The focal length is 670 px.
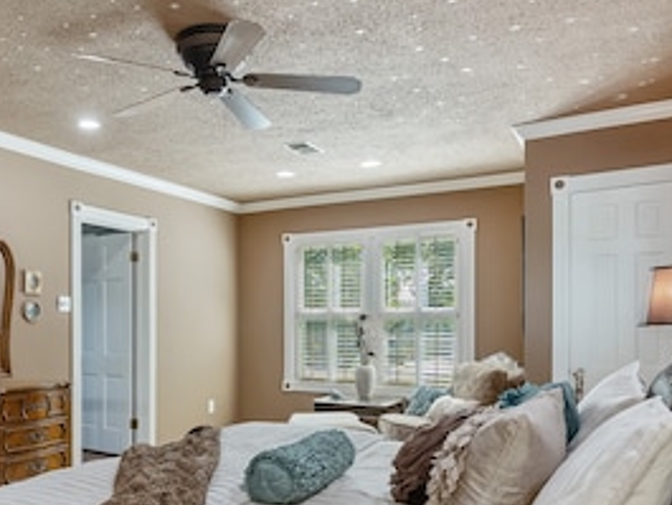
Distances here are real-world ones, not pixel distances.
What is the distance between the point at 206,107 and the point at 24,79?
1045 mm

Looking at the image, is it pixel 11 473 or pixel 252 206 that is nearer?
pixel 11 473

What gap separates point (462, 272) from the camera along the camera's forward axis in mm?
6272

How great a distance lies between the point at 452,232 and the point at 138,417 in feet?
10.8

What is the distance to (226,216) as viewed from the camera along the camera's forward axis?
702 cm

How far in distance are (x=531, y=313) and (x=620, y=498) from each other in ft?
12.5

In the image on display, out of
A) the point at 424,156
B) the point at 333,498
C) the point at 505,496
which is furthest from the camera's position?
the point at 424,156

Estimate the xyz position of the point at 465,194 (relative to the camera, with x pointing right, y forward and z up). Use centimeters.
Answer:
(109, 637, 49)

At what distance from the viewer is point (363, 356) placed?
650cm

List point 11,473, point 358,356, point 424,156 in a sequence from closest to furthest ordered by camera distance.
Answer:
point 11,473
point 424,156
point 358,356

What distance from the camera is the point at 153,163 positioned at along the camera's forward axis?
17.6 ft

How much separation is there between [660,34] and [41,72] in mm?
2957

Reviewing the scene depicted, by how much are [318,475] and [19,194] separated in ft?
11.9

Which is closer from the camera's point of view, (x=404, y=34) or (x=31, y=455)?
(x=404, y=34)

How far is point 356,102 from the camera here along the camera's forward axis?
13.6ft

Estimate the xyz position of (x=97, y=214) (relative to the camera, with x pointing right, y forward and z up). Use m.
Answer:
(-1.97, 5.30, 0.30)

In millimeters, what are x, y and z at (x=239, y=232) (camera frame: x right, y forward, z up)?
(-1078, 7179, 195)

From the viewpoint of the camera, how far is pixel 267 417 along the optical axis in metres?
6.86

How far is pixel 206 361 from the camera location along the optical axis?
6536 mm

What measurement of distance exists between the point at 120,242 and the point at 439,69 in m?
3.47

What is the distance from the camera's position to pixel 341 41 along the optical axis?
326cm

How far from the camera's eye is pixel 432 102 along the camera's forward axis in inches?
166
